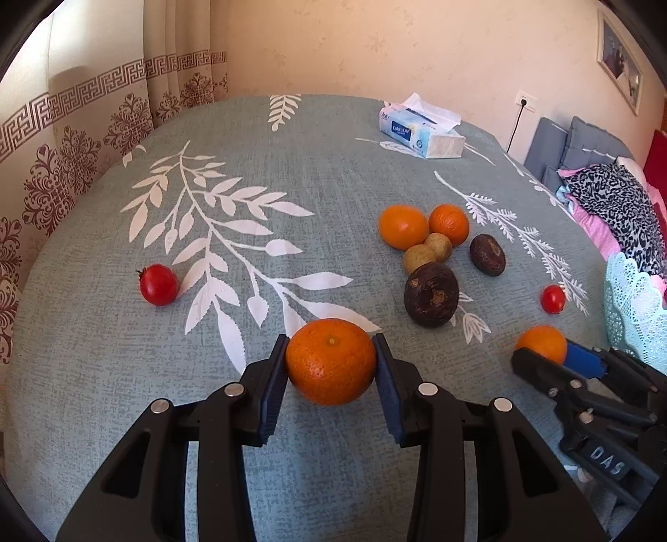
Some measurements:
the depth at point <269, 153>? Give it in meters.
0.296m
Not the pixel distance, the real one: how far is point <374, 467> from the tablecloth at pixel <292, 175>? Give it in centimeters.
27.0cm
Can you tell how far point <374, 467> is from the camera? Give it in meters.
0.103m
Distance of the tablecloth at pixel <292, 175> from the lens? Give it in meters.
0.265m
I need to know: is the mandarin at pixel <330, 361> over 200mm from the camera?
No
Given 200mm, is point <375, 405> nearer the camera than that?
Yes
